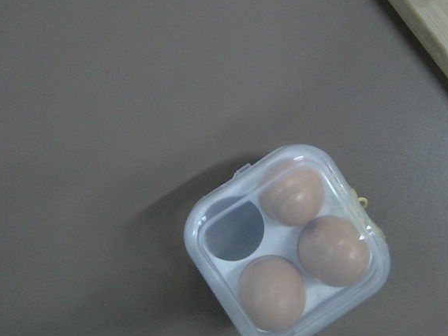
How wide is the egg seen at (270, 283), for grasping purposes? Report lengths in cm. Close to 4.0cm.
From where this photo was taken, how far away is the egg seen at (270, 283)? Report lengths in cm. 21.2cm from the camera.
